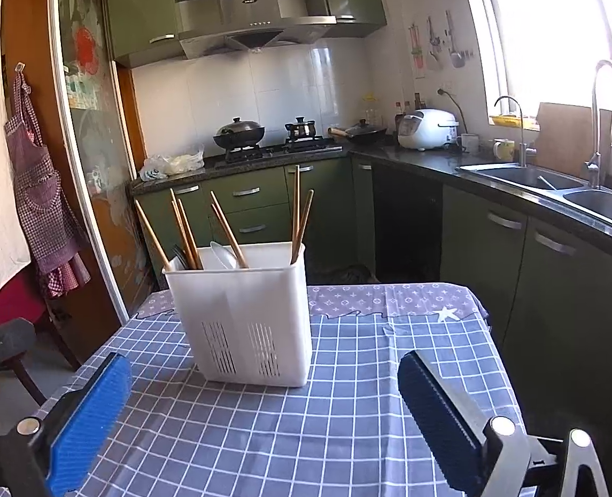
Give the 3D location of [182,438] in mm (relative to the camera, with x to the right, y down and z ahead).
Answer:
(-127, 204, 291)

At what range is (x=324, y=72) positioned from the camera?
2.185m

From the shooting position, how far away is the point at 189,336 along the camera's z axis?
1.147ft

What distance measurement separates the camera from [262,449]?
0.914 ft

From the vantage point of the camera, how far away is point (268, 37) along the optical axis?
5.767ft

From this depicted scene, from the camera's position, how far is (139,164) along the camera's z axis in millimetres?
1917

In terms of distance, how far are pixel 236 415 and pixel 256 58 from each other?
7.610 ft

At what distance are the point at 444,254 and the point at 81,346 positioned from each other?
1778mm

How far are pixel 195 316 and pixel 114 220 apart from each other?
1377mm

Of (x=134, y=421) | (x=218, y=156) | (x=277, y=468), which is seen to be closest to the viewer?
(x=277, y=468)

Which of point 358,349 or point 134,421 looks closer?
point 134,421

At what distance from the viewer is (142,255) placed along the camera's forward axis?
1.759 m

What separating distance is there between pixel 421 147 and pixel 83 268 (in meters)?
1.718

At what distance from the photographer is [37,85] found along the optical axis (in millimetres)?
893

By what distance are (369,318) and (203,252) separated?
25.7 cm

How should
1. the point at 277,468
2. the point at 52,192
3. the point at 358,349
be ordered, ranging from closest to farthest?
the point at 277,468 < the point at 358,349 < the point at 52,192

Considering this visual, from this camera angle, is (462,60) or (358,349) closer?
(358,349)

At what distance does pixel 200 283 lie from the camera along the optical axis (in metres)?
0.312

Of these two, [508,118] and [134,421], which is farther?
[508,118]

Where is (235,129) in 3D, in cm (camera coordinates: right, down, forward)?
(-39.7, -70.6, 183.0)

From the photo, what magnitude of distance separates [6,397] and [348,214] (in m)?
2.330

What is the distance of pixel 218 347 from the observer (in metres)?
0.347

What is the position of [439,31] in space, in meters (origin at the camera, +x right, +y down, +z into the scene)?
(0.801, -1.233, 1.467)
